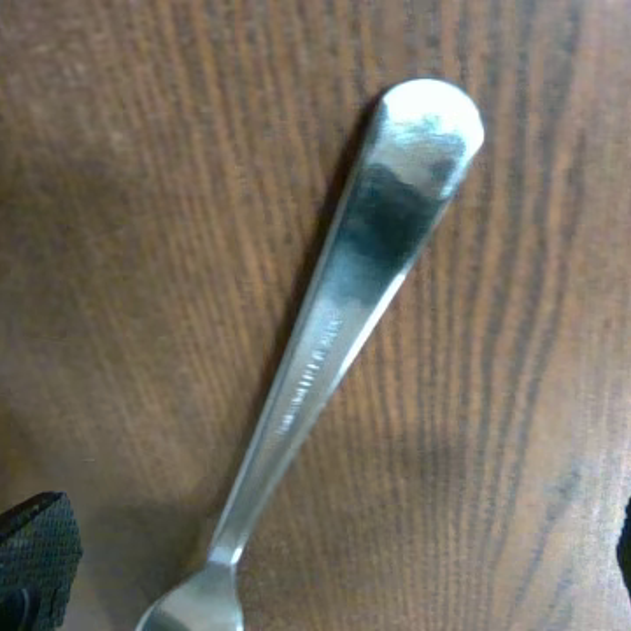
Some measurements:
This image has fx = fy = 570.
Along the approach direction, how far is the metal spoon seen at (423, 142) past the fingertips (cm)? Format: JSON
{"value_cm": 3.2}
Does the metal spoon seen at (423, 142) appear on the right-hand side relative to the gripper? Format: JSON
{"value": true}
